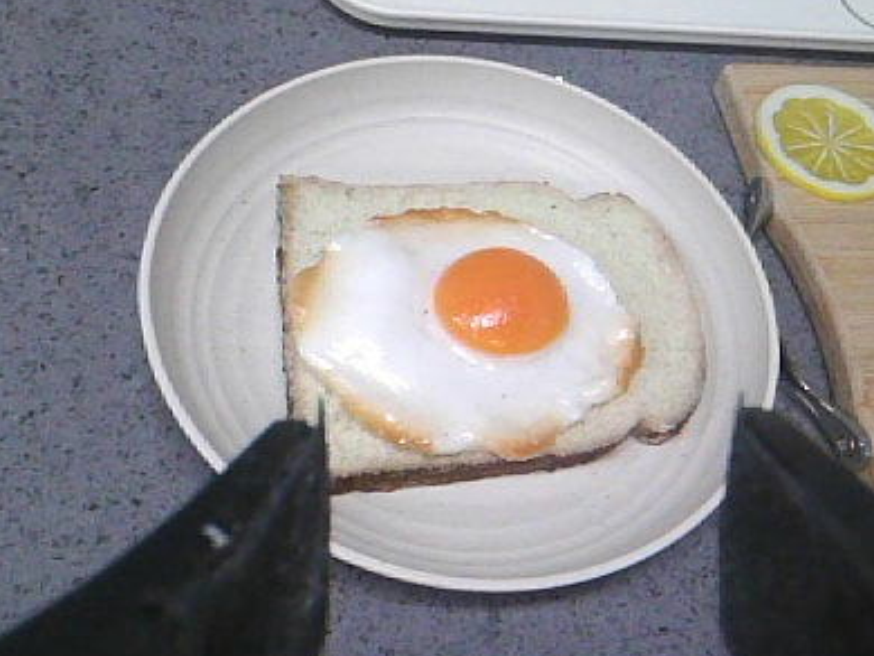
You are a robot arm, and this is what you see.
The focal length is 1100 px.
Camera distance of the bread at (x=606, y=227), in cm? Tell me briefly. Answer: The bread at (x=606, y=227) is at a depth of 37.7 cm.
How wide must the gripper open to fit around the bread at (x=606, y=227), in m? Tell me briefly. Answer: The true width of the bread at (x=606, y=227) is 0.134 m.
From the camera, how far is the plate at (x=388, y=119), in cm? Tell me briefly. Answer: Measured from the camera, the plate at (x=388, y=119) is 39.9 cm away.
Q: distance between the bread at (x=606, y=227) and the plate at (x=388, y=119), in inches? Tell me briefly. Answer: The bread at (x=606, y=227) and the plate at (x=388, y=119) are 3.5 in apart.
